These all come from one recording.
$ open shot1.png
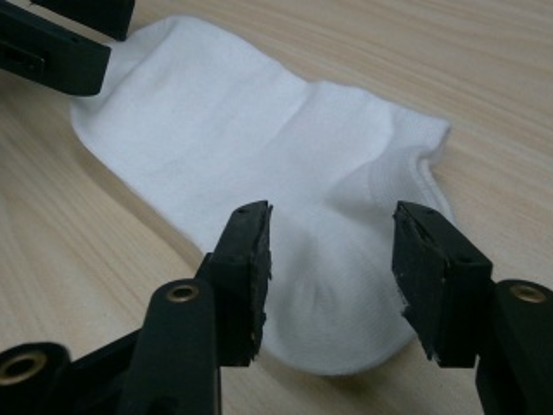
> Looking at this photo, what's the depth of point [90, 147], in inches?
6.5
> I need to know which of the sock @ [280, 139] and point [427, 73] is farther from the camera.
point [427, 73]
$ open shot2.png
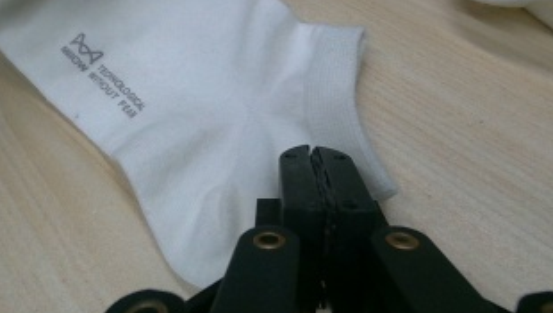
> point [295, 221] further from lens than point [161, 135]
no
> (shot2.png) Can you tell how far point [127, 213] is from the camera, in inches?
4.7
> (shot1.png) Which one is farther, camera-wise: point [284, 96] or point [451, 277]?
point [284, 96]
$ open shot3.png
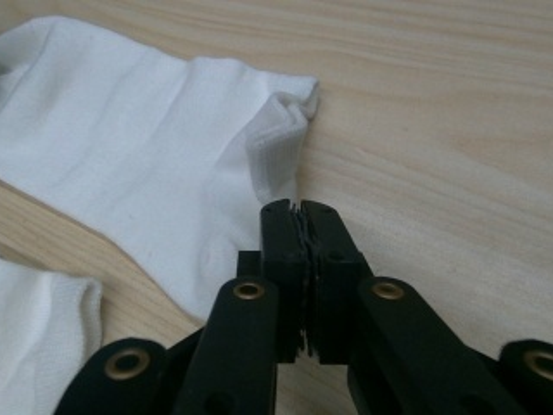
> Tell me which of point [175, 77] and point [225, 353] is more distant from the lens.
point [175, 77]
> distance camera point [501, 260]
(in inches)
4.3
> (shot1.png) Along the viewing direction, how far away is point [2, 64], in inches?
5.7
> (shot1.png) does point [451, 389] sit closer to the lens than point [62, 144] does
yes
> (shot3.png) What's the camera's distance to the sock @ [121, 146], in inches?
5.4
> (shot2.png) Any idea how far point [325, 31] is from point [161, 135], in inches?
2.5
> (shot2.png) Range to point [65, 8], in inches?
6.0
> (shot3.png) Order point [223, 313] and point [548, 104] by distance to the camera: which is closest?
point [223, 313]
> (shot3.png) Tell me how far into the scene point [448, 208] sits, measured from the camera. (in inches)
4.6
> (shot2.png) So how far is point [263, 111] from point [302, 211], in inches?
1.7
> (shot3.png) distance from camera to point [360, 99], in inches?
5.6
